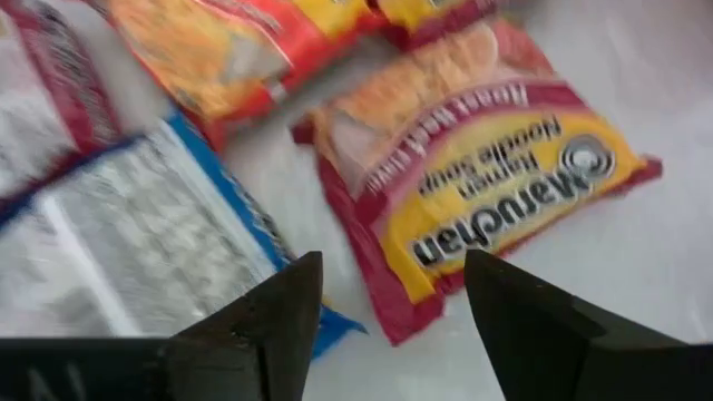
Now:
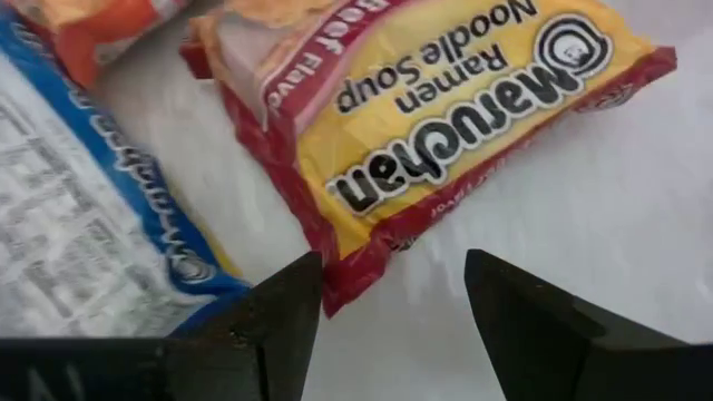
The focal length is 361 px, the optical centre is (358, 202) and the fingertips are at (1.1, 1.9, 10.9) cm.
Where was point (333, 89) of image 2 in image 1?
[415, 177]
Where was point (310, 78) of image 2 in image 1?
[398, 168]
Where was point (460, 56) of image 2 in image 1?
[506, 160]
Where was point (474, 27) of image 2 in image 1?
[516, 138]
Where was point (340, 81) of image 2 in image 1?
[421, 172]
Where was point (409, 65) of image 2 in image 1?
[469, 163]
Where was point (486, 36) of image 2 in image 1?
[525, 146]
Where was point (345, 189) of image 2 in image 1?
[418, 250]
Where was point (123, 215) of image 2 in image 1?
[260, 262]
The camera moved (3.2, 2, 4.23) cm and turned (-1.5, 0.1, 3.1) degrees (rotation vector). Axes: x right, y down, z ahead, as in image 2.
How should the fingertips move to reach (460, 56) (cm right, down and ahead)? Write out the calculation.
In image 1: (506, 160)
Lens distortion: small
Corrected for the turn = (506, 160) rotated by (1.5, -0.1, -3.1) degrees = (503, 142)
Disparity in y = 142 - 56 = 86 px
Pixels from centre = 142 - 202 = -60 px
Depth = (focal length * move down - pixels from centre * move ahead) / disparity = (361 * 2 - (-60) * 4.23) / 86 = (722 - (-253.8)) / 86 = 975.8 / 86 = 11.3 cm
Right of the camera = (x - centre x) * depth / focal length = (460 - 358) * 11.3 / 361 = 3.2 cm
Down from the camera = (y - centre y) * depth / focal length = (56 - 202) * 11.3 / 361 = -4.6 cm
Offset = (right, down, depth) - fingertips = (3.2, -4.6, 11.3) - (1.1, 1.9, 10.9) = (2.1, -6.5, 0.4) cm
Between the fingers? no
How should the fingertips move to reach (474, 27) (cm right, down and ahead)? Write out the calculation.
In image 1: (516, 138)
Lens distortion: small
Corrected for the turn = (516, 138) rotated by (1.5, -0.1, -3.1) degrees = (512, 120)
Disparity in y = 120 - 27 = 93 px
Pixels from centre = 120 - 202 = -82 px
Depth = (focal length * move down - pixels from centre * move ahead) / disparity = (361 * 2 - (-82) * 4.23) / 93 = (722 - (-346.86)) / 93 = 1068.86 / 93 = 11.5 cm
Right of the camera = (x - centre x) * depth / focal length = (474 - 358) * 11.5 / 361 = 3.7 cm
Down from the camera = (y - centre y) * depth / focal length = (27 - 202) * 11.5 / 361 = -5.6 cm
Offset = (right, down, depth) - fingertips = (3.7, -5.6, 11.5) - (1.1, 1.9, 10.9) = (2.6, -7.5, 0.6) cm
Between the fingers? no
